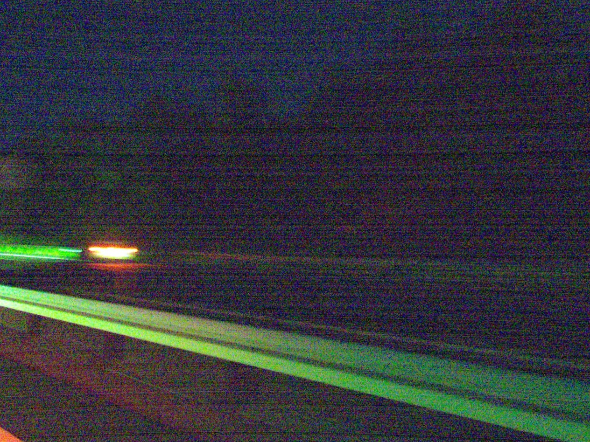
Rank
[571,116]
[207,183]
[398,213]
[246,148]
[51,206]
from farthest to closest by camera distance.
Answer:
[51,206], [207,183], [246,148], [398,213], [571,116]

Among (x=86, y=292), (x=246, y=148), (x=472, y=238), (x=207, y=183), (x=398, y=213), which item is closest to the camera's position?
(x=86, y=292)

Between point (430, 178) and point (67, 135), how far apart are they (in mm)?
39718

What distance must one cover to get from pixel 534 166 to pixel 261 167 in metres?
18.0

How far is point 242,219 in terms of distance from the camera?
115 feet

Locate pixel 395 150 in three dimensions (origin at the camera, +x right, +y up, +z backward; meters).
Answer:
(5.86, 4.01, -28.35)

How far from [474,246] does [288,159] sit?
13296 mm

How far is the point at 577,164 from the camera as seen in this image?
72.2ft

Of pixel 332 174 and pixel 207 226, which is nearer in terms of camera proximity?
pixel 332 174

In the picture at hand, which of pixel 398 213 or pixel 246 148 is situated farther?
pixel 246 148

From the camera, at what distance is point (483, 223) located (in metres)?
25.4

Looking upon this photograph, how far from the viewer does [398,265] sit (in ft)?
75.7

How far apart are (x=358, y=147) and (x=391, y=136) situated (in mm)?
1947

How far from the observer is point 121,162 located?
44.8 meters

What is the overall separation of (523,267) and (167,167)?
1195 inches

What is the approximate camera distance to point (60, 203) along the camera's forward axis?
51704mm

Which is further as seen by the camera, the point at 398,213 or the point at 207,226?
the point at 207,226

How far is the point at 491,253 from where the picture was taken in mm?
24414

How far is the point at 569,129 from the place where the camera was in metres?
23.5

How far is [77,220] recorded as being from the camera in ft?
157

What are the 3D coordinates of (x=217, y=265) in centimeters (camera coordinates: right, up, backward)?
(-503, -274, -2955)

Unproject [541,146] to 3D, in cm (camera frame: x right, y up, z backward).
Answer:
(1147, 339, -2333)

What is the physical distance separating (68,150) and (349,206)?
3599 cm
